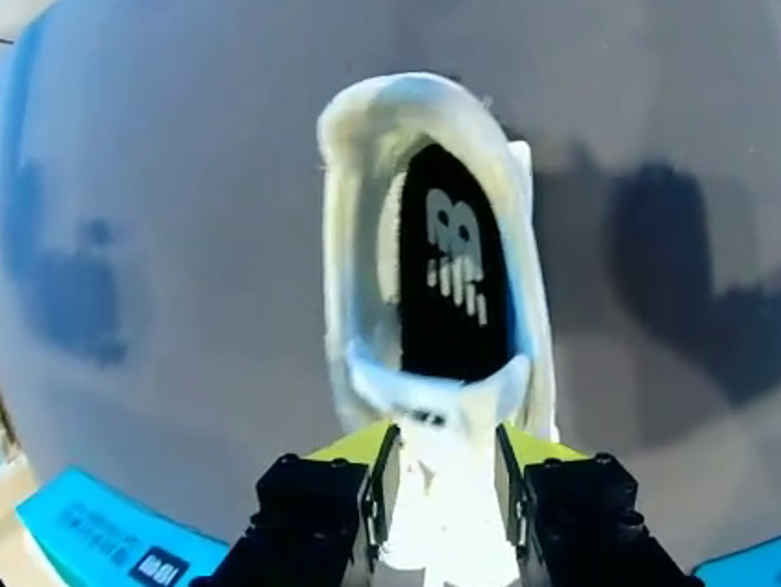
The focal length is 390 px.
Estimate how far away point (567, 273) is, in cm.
21.0
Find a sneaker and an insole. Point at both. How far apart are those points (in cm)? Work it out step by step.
Sneaker: at (437, 339), depth ≈ 17.8 cm
Insole: at (454, 287), depth ≈ 17.3 cm
Offset in the image plane ≈ 2.5 cm
Depth offset = 17.8 - 17.3 = 0.5 cm
Straight-line distance = √(offset in the image plane² + depth offset²) = √(2.5² + 0.5²) = 2.5 cm
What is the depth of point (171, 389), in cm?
25.1
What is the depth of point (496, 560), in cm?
16.2
